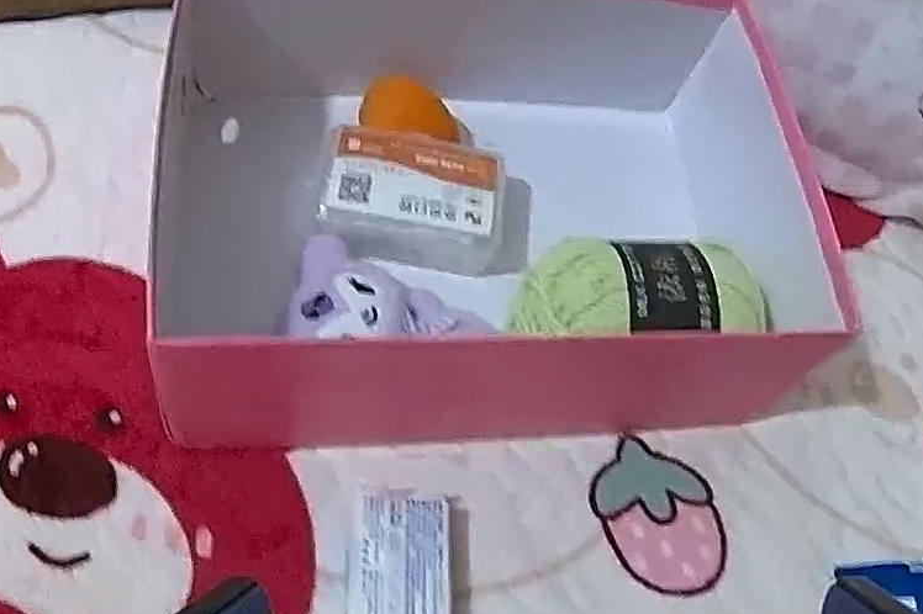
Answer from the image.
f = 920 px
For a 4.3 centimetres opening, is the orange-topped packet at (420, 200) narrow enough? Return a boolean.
false
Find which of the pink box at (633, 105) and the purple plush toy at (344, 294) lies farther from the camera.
The pink box is the more distant one.
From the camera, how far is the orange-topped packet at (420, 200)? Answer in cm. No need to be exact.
44 centimetres from the camera.
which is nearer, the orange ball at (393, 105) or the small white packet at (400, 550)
The small white packet, I think.
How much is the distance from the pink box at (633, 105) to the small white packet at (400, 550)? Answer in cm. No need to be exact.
The distance is about 31 centimetres.
